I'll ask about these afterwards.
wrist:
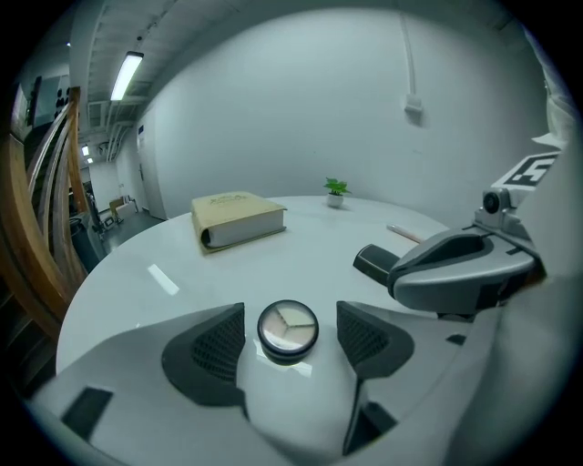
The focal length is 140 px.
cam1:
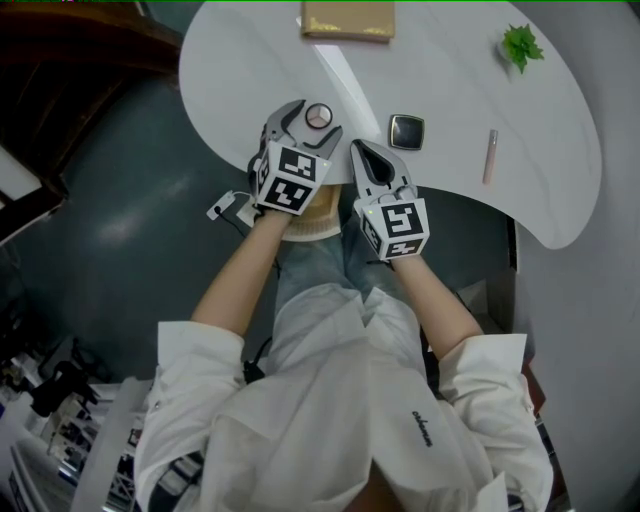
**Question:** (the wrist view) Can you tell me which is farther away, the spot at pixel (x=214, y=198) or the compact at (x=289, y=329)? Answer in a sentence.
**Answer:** The spot at pixel (x=214, y=198) is more distant.

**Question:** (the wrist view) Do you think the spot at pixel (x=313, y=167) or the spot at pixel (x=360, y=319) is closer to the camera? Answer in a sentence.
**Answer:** The spot at pixel (x=360, y=319) sits closer.

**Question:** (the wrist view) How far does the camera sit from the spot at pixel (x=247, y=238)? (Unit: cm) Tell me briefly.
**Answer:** About 23.4 centimetres.

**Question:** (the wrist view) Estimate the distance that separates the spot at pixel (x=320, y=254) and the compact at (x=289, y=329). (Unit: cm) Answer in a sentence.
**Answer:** My estimate is 13.6 centimetres.

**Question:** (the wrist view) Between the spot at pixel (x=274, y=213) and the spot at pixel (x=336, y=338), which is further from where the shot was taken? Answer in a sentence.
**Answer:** The spot at pixel (x=274, y=213), it's more distant.

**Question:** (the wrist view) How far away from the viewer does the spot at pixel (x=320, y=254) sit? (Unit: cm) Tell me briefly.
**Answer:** Estimated at 21.6 centimetres.

